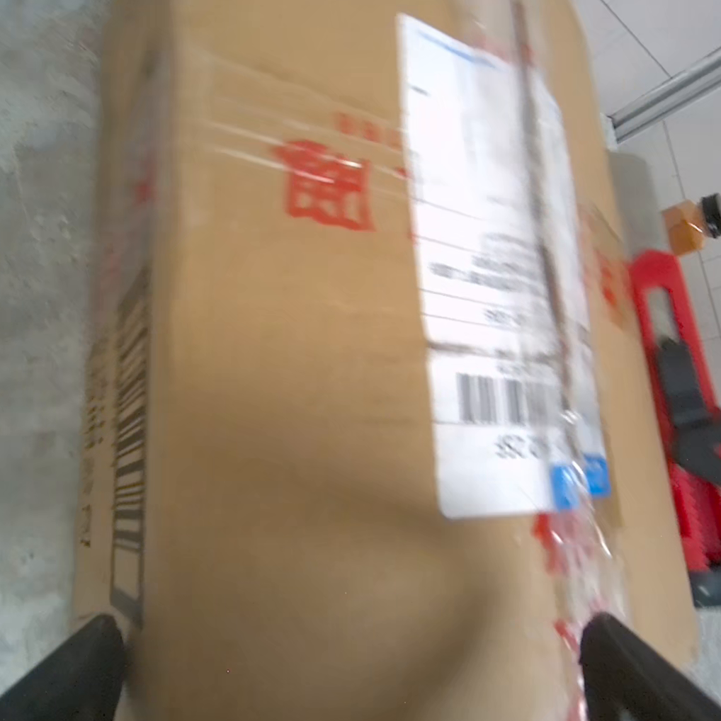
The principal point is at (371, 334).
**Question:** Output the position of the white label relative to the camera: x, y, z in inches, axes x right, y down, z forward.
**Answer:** (1.5, 0.8, 4.5)

